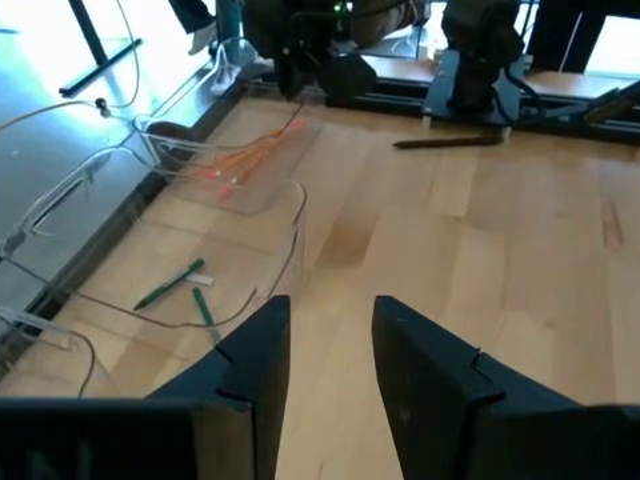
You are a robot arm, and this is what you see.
Looking at the image, does the pen near <159, 292> sit to the right of the end effector? Write 1 for yes and 0 for no.
Answer:
0
how far ahead of the gripper tips is the pen near <159, 292> along its axis
(Unit: mm)
Answer:
Approx. 321 mm
